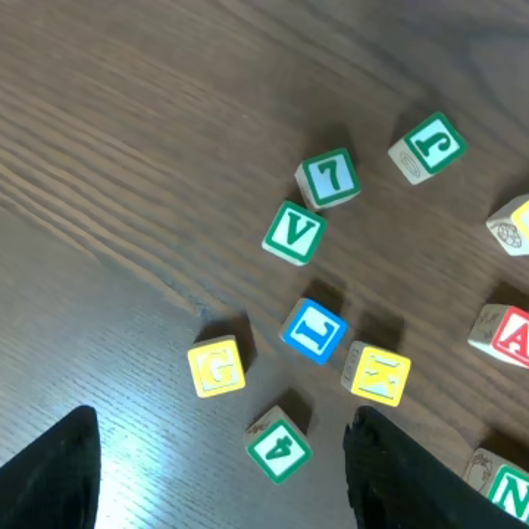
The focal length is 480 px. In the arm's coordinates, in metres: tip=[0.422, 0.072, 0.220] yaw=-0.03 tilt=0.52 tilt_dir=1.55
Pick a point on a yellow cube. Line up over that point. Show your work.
Yellow cube: at (218, 372)
Spot straight below the gripper: (217, 341)
Offset right in the picture ≈ 0.001 m
Offset up in the picture ≈ -0.019 m
Picture right, in the arm's axes = (cos(yaw), sin(yaw)) = (cos(-0.03), sin(-0.03)) = (1.000, -0.030)
Picture up, in the arm's axes = (-sin(yaw), cos(yaw)) = (0.030, 1.000)
Move = offset right · picture right + offset up · picture up = 0.001 · (1.000, -0.030) + (-0.019) · (0.030, 1.000) = (0.000, -0.019) m
New position = tip + move = (0.422, 0.072) + (0.000, -0.019) = (0.422, 0.053) m
Distance to move = √(0.000² + (-0.019)²) = 0.019 m
Lined up to begin with (within 0.02 m)? 0.019 < 0.02, so yes
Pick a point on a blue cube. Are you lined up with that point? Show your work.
Blue cube: at (312, 332)
Spot straight below the gripper: (217, 341)
Offset right in the picture ≈ 0.057 m
Offset up in the picture ≈ 0.006 m
Picture right, in the arm's axes = (cos(yaw), sin(yaw)) = (cos(-0.03), sin(-0.03)) = (1.000, -0.030)
Picture up, in the arm's axes = (-sin(yaw), cos(yaw)) = (0.030, 1.000)
Move = offset right · picture right + offset up · picture up = 0.057 · (1.000, -0.030) + 0.006 · (0.030, 1.000) = (0.057, 0.004) m
New position = tip + move = (0.422, 0.072) + (0.057, 0.004) = (0.479, 0.076) m
Distance to move = √(0.057² + 0.004²) = 0.057 m
Lined up (within 0.02 m)? 0.057 ≥ 0.02, so no
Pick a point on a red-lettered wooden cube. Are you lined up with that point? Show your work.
Red-lettered wooden cube: at (512, 335)
Spot straight below the gripper: (217, 341)
Offset right in the picture ≈ 0.178 m
Offset up in the picture ≈ 0.005 m
Picture right, in the arm's axes = (cos(yaw), sin(yaw)) = (cos(-0.03), sin(-0.03)) = (1.000, -0.030)
Picture up, in the arm's axes = (-sin(yaw), cos(yaw)) = (0.030, 1.000)
Move = offset right · picture right + offset up · picture up = 0.178 · (1.000, -0.030) + 0.005 · (0.030, 1.000) = (0.178, 0.000) m
New position = tip + move = (0.422, 0.072) + (0.178, 0.000) = (0.600, 0.072) m
Distance to move = √(0.178² + 0.000²) = 0.178 m
Lined up (within 0.02 m)? 0.178 ≥ 0.02, so no
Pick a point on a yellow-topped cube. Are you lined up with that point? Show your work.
Yellow-topped cube: at (528, 227)
Spot straight below the gripper: (217, 341)
Offset right in the picture ≈ 0.189 m
Offset up in the picture ≈ 0.072 m
Picture right, in the arm's axes = (cos(yaw), sin(yaw)) = (cos(-0.03), sin(-0.03)) = (1.000, -0.030)
Picture up, in the arm's axes = (-sin(yaw), cos(yaw)) = (0.030, 1.000)
Move = offset right · picture right + offset up · picture up = 0.189 · (1.000, -0.030) + 0.072 · (0.030, 1.000) = (0.191, 0.066) m
New position = tip + move = (0.422, 0.072) + (0.191, 0.066) = (0.613, 0.138) m
Distance to move = √(0.191² + 0.066²) = 0.202 m
Lined up (within 0.02 m)? 0.202 ≥ 0.02, so no
